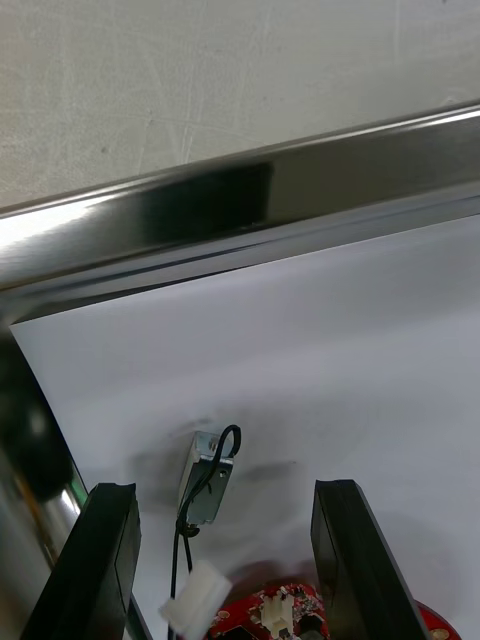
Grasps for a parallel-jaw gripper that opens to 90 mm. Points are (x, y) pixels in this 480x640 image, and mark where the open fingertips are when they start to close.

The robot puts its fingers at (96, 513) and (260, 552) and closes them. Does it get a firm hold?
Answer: No

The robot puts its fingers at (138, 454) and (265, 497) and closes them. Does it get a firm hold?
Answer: Yes

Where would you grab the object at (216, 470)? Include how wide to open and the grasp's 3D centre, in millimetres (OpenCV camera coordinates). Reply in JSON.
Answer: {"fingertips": [[142, 467], [258, 496]], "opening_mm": 34, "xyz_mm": [-8, 48, 109]}

